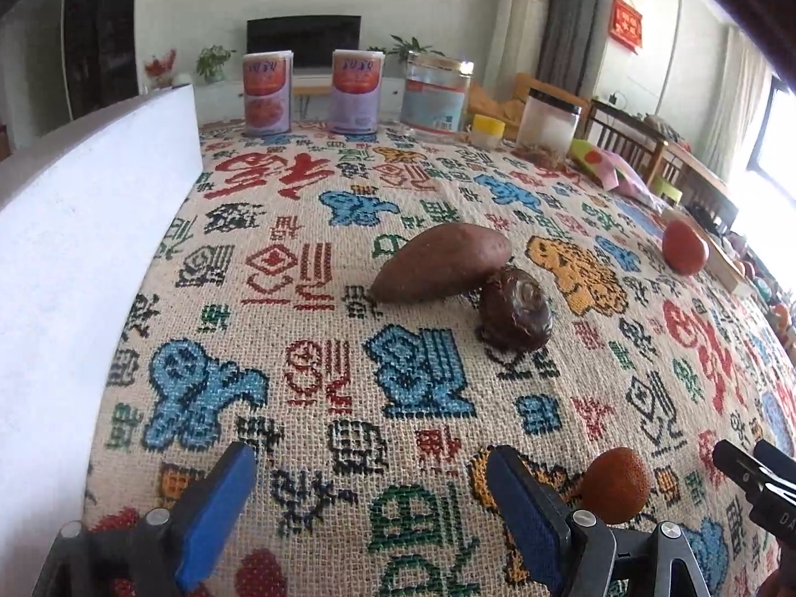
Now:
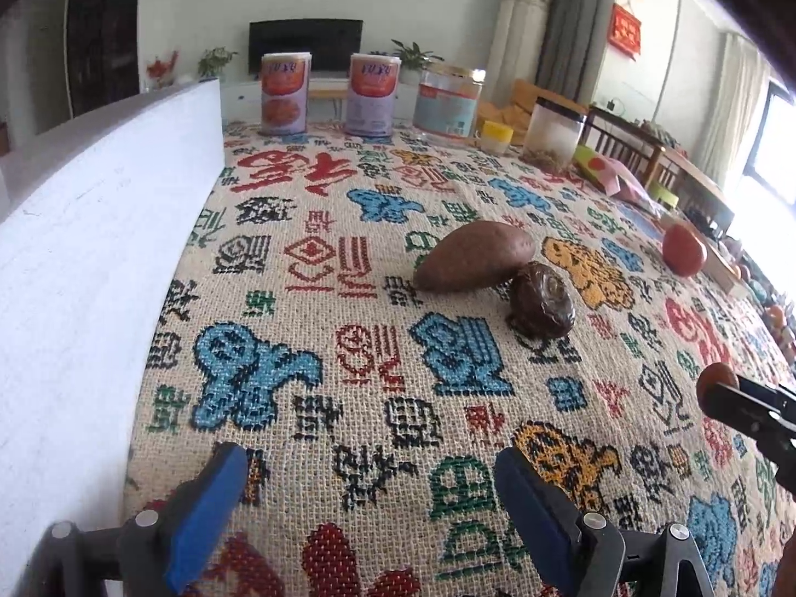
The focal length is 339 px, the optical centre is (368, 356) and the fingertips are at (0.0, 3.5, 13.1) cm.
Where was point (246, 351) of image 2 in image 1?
[197, 369]
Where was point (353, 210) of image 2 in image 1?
[323, 213]
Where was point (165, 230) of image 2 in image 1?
[128, 245]
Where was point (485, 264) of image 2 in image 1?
[449, 271]
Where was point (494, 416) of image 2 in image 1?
[449, 441]
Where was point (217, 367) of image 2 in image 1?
[169, 385]
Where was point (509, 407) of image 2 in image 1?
[469, 430]
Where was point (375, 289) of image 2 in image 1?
[333, 300]
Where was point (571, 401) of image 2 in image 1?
[543, 422]
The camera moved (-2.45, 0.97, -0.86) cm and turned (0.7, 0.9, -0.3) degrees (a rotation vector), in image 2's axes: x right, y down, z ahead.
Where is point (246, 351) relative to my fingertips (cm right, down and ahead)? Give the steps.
In image 1: (197, 369)
Lens distortion: too large to triangulate
Estimated depth ≈ 14.8 cm
Right of the camera ≈ -5.6 cm
Down from the camera ≈ -0.2 cm
From the fingertips = (right, down, depth) − fingertips = (-5.6, -0.2, 14.8) − (0.0, 3.5, 13.1) = (-5.6, -3.7, 1.7) cm
Between the fingers? no
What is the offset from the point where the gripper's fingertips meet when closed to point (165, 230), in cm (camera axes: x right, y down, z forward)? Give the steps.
In image 1: (128, 245)
Lens distortion: too large to triangulate
Estimated depth ≈ 15.9 cm
Right of the camera ≈ -11.7 cm
Down from the camera ≈ -7.2 cm
From the fingertips = (right, down, depth) − fingertips = (-11.7, -7.2, 15.9) − (0.0, 3.5, 13.1) = (-11.7, -10.7, 2.8) cm
Between the fingers? no
